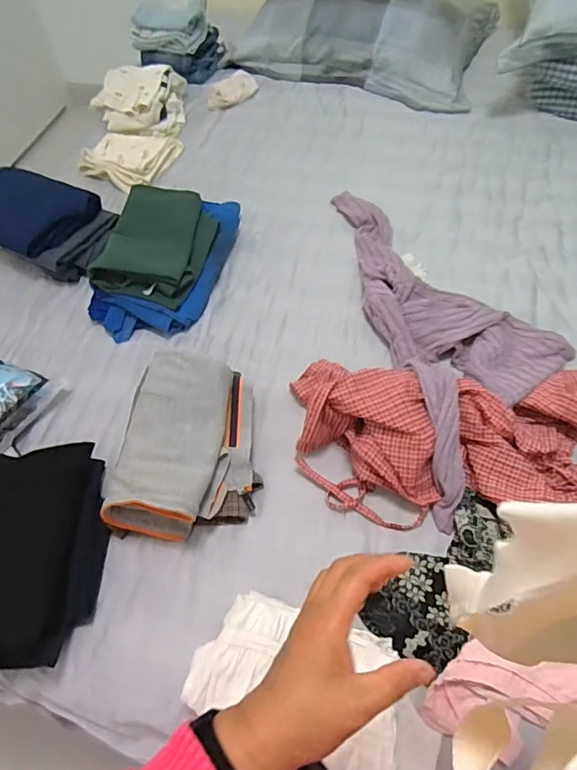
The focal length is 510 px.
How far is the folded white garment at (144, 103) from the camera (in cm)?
137.5
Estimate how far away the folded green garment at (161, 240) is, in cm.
104.9
